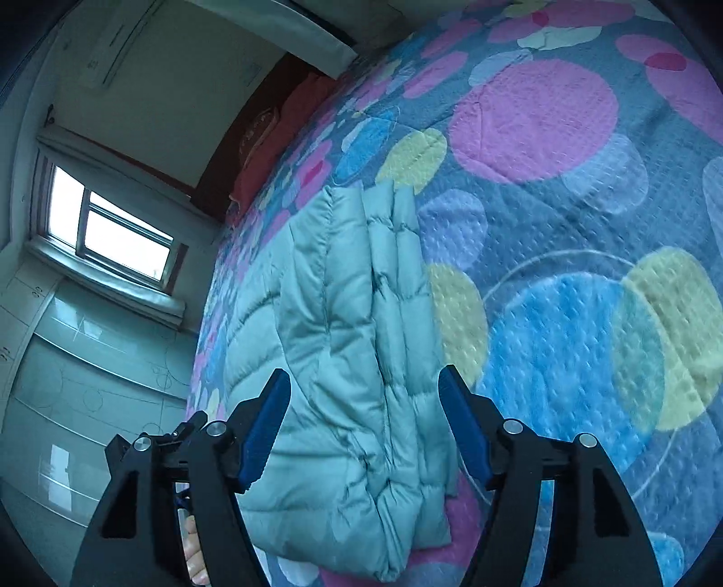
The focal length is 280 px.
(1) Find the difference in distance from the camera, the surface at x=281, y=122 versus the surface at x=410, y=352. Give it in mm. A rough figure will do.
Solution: 994
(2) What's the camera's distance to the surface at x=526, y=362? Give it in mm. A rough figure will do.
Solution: 123
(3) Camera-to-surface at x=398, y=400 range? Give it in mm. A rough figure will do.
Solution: 155
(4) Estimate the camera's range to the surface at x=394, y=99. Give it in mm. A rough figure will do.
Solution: 376
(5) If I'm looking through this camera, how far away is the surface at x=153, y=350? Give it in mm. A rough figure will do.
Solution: 1987
